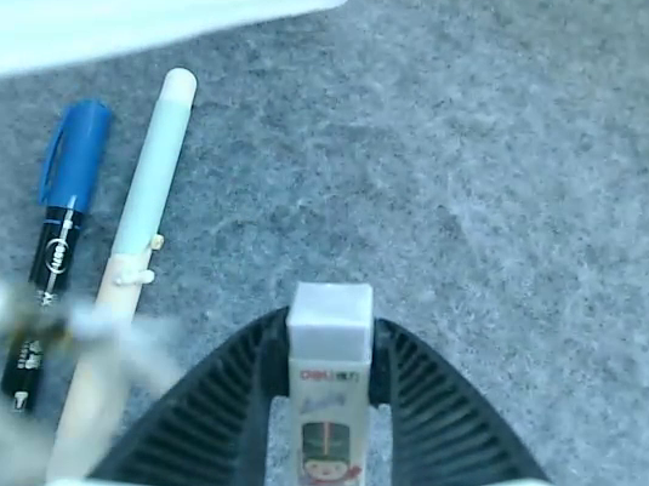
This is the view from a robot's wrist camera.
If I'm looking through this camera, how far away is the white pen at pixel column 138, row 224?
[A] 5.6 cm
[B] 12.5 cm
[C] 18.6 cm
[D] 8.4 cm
[C] 18.6 cm
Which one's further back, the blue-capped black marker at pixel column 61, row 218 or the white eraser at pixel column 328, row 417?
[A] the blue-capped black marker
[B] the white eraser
[A] the blue-capped black marker
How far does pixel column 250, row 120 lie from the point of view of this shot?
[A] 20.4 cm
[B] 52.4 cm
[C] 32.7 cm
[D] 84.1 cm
[A] 20.4 cm
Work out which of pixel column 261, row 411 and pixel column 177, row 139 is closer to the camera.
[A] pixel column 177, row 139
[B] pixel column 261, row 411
[B] pixel column 261, row 411
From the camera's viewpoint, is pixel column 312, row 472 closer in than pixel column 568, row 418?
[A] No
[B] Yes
[B] Yes
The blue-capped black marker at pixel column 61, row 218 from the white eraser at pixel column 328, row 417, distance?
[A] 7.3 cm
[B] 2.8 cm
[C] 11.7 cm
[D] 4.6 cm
[C] 11.7 cm
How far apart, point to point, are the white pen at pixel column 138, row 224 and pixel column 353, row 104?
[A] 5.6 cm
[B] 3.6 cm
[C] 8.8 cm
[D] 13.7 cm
[C] 8.8 cm
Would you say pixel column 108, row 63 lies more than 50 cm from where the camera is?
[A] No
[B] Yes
[A] No
